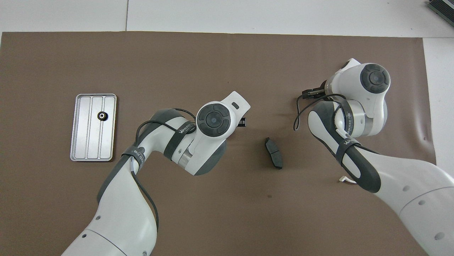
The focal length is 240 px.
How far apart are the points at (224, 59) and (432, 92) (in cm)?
78.0
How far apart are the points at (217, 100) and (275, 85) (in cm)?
22.1
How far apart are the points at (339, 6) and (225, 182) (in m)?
0.816
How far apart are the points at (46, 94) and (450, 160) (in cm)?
147.9
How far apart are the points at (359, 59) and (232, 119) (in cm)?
68.4
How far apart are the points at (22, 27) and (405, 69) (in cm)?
146.8
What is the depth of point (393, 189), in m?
0.441
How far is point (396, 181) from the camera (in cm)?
43.8
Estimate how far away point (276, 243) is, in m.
0.827
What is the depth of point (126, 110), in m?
0.883
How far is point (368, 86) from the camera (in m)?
0.548
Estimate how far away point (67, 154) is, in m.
0.851
